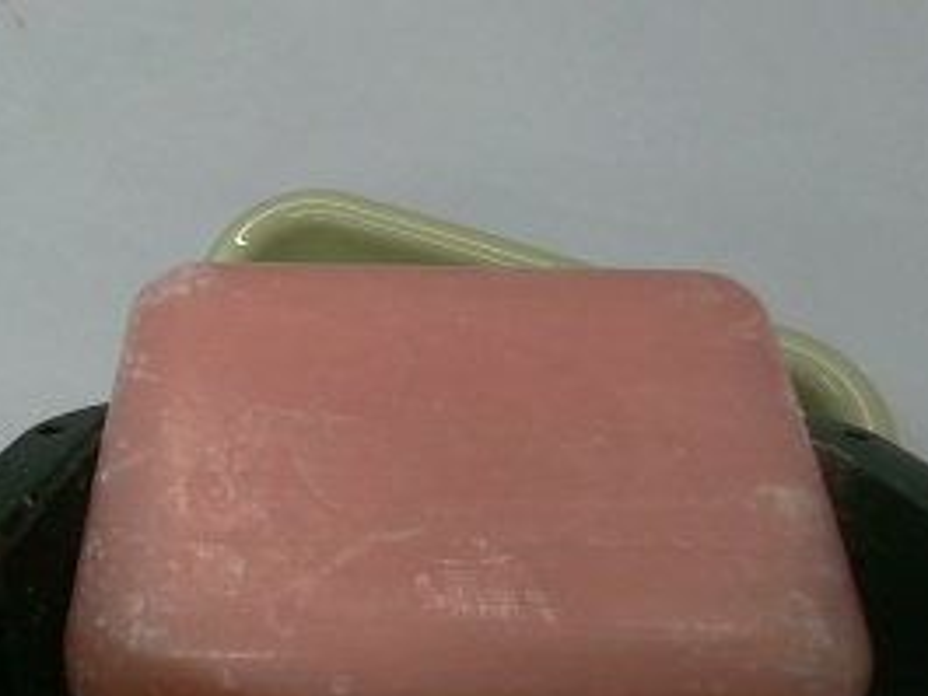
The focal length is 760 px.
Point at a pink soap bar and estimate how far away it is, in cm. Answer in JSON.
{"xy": [464, 533], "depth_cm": 7.0}
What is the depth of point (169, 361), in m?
0.080
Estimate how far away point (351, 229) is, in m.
0.147
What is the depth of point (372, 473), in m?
0.073
